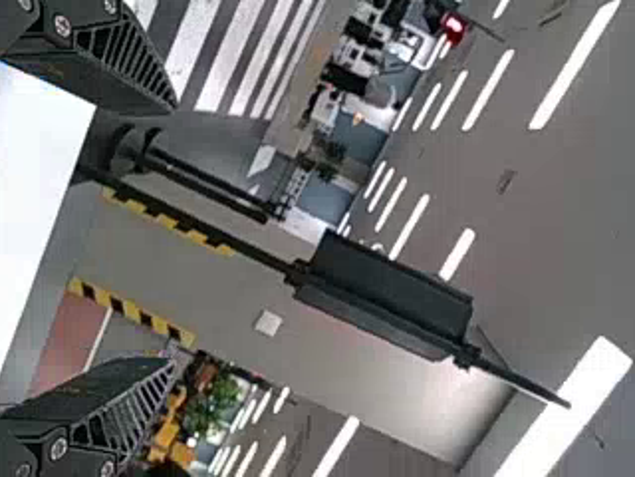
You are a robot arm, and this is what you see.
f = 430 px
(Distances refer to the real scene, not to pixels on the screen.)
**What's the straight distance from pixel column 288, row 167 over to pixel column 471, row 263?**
6.44 metres.

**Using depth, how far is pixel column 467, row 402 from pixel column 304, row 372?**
0.97 metres.

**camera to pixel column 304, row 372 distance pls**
2.49 metres.

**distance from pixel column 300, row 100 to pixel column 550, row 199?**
4.03 metres.

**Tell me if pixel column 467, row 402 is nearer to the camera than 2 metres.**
No.

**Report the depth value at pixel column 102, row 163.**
2.21 metres.

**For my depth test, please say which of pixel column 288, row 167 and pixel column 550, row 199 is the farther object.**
Pixel column 288, row 167.

